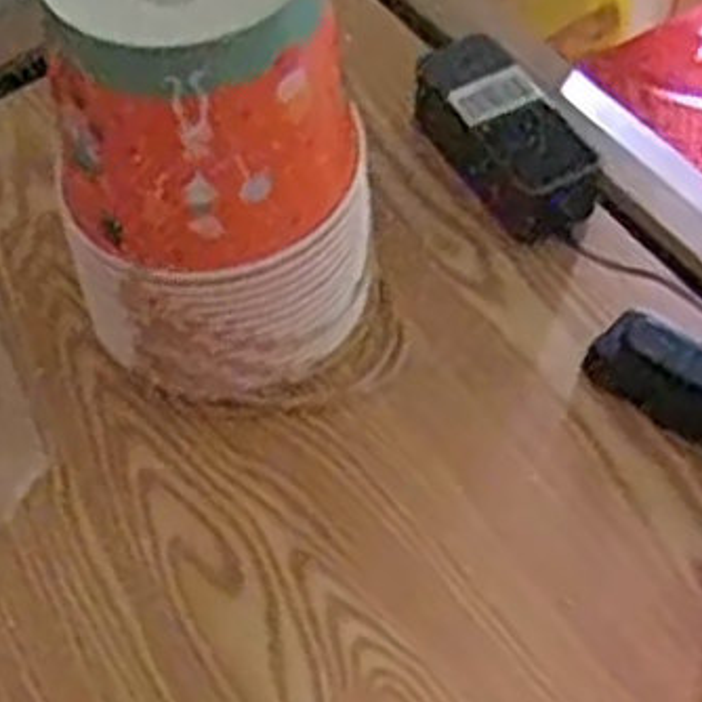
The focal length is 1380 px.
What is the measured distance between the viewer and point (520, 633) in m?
0.679

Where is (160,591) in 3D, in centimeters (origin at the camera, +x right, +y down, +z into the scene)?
(-9.6, 12.2, 69.1)

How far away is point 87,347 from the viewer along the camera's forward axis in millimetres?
769

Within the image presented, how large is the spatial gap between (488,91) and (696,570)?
30.7cm

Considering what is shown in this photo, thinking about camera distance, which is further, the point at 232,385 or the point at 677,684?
the point at 232,385

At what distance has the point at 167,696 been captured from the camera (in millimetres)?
659

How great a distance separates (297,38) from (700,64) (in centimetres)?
60.1

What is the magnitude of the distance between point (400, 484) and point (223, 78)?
0.241 metres

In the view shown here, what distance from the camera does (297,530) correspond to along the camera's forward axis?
0.711m

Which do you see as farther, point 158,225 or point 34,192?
point 34,192

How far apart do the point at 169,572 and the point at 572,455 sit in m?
0.219

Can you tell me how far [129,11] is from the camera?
23.64 inches

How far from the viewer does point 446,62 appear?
0.862 meters

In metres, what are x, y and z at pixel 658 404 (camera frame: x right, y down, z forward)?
(0.161, 0.028, 0.740)

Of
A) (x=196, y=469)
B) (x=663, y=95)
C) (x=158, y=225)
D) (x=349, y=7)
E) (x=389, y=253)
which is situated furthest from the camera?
(x=663, y=95)

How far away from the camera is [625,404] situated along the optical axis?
74.7cm

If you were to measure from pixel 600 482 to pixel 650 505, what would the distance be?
27mm

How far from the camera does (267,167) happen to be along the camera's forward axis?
641 mm

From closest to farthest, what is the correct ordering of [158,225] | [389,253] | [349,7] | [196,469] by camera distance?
[158,225] < [196,469] < [389,253] < [349,7]

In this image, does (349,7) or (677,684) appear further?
(349,7)

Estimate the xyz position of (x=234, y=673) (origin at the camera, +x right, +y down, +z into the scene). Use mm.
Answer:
(-57, 157, 666)

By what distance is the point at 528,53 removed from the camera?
36.81 inches

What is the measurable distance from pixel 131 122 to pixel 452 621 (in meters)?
0.286
